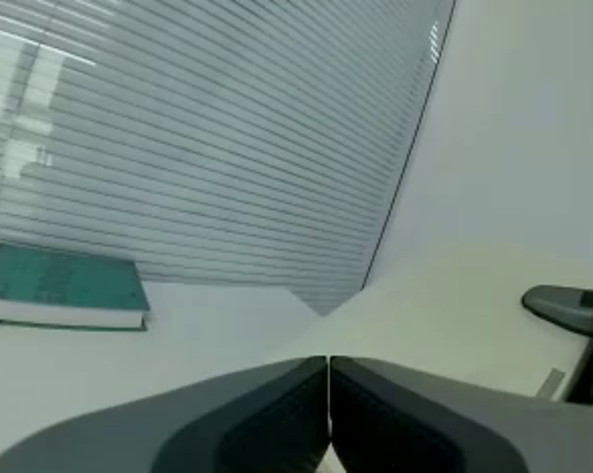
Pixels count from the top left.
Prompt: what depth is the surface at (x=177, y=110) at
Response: Estimated at 51.8 centimeters.

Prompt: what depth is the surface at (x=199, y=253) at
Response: Estimated at 63.4 centimeters.

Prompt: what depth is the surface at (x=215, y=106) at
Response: Estimated at 55.2 centimeters.

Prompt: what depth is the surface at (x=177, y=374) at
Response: Estimated at 37.0 centimeters.

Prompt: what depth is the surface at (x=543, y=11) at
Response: Estimated at 65.1 centimeters.

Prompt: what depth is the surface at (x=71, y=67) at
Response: Estimated at 39.9 centimeters.

